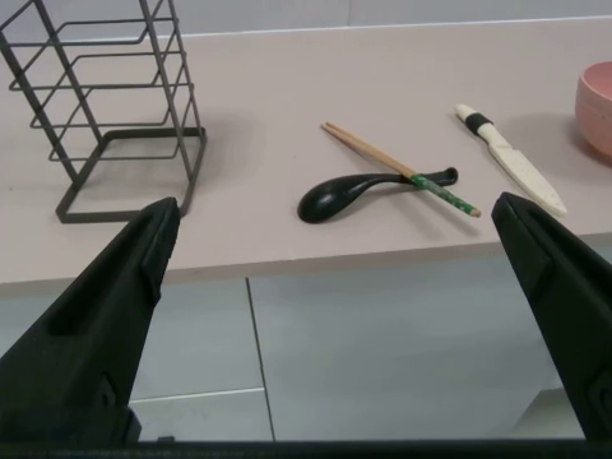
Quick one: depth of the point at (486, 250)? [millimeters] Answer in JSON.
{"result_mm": 351}
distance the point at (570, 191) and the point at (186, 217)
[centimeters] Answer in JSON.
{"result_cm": 36.7}
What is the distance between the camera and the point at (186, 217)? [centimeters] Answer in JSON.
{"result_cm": 38.8}
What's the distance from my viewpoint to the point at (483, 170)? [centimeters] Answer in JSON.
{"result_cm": 43.2}
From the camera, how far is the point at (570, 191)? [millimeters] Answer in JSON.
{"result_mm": 400}
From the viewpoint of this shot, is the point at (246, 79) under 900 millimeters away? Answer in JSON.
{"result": true}
